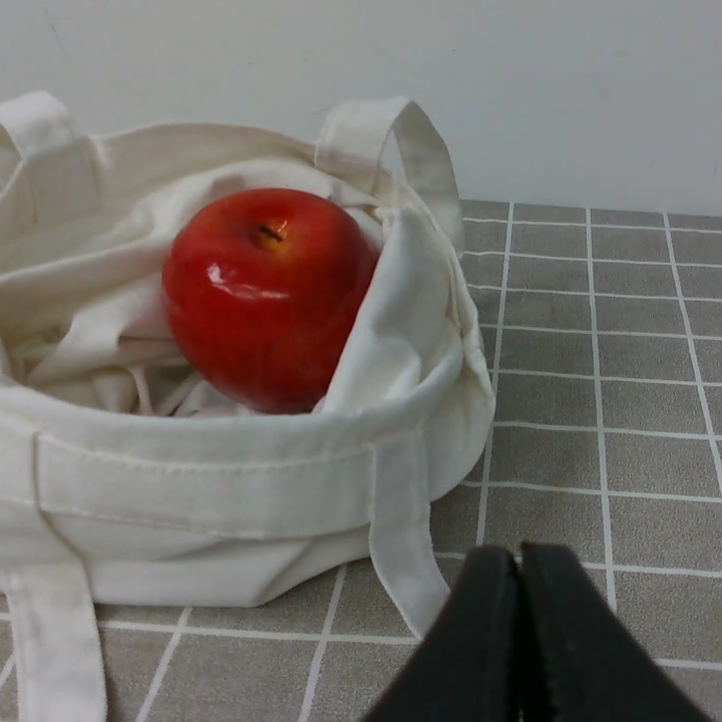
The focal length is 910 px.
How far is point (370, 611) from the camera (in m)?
0.319
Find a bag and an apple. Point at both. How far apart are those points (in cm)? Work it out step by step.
Bag: at (160, 491), depth: about 26.8 cm
Apple: at (266, 295), depth: about 30.6 cm
Gap in the image plane: about 6.5 cm
Depth gap = 30.6 - 26.8 = 3.8 cm
Distance = sqrt(gap in the image plane^2 + depth gap^2) = sqrt(6.5^2 + 3.8^2) = 7.5 cm
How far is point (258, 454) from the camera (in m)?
0.266
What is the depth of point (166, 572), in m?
0.303
